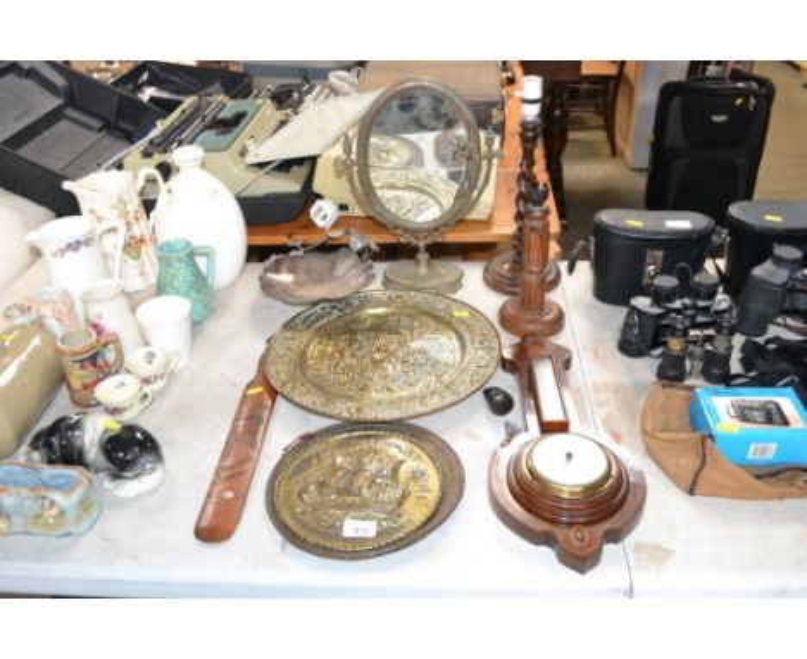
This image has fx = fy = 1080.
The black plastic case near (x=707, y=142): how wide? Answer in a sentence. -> That'd be about 0.42 meters.
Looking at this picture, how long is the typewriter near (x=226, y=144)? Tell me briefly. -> Roughly 0.36 meters at its longest.
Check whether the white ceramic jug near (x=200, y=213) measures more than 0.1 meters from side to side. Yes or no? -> Yes.
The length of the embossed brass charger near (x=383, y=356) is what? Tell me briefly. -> 0.37 meters end to end.
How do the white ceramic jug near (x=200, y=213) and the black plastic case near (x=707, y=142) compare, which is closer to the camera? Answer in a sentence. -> The white ceramic jug is the nearer one.
